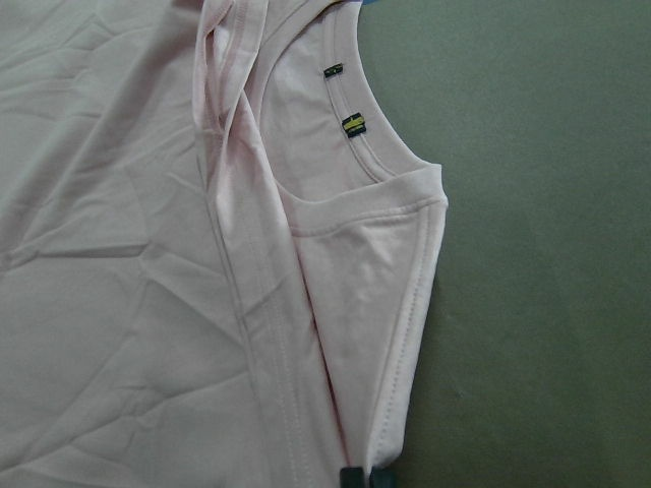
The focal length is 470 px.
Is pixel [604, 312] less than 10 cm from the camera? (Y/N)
N
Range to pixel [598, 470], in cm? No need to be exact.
roughly 19 cm
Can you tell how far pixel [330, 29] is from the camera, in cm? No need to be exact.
roughly 31 cm
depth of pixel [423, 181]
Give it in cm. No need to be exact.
roughly 24 cm
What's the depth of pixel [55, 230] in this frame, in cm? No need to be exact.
roughly 29 cm
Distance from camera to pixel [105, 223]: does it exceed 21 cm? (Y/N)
Y
